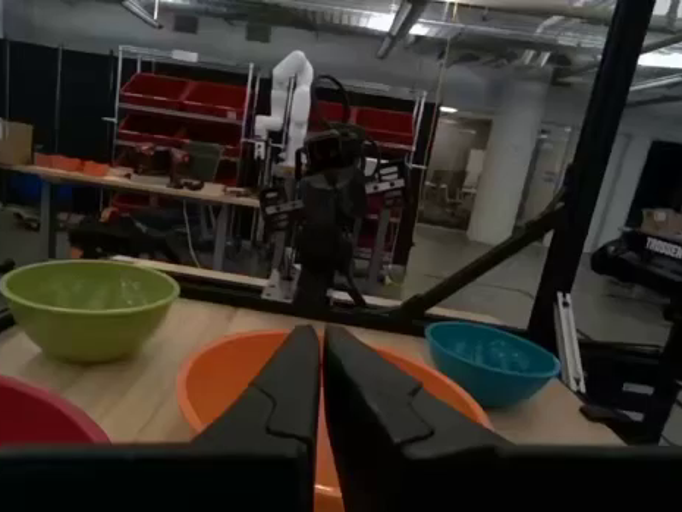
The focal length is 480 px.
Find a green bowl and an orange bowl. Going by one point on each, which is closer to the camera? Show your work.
Green bowl: pixel (69, 323), depth ≈ 46.9 cm
Orange bowl: pixel (219, 371), depth ≈ 40.4 cm
Comparison: 40.4 < 46.9
Closer to the camera: orange bowl
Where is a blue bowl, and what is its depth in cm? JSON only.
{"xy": [506, 354], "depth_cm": 62.8}
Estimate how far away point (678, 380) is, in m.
0.776
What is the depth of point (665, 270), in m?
0.811
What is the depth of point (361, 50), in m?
4.740
